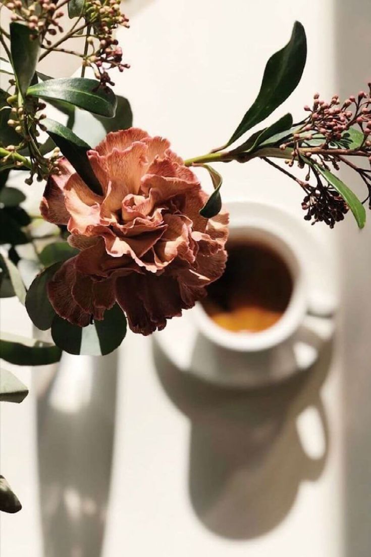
extra depth of the white ceramic cup located at (x=294, y=302) over the carnation flower located at (x=134, y=235) (cm) ... 19.3
depth reading for the white saucer located at (x=280, y=355) (cm) ... 62.2
Distance (the white ceramic cup located at (x=294, y=302), the green leaf located at (x=277, y=81)) (cm) ... 21.2
pixel (x=266, y=343) distance from viewpoint (cm) ... 59.7
further back: pixel (x=75, y=339) or pixel (x=96, y=421) ... pixel (x=96, y=421)
closest between the green leaf located at (x=277, y=81) and pixel (x=333, y=261) ... green leaf located at (x=277, y=81)
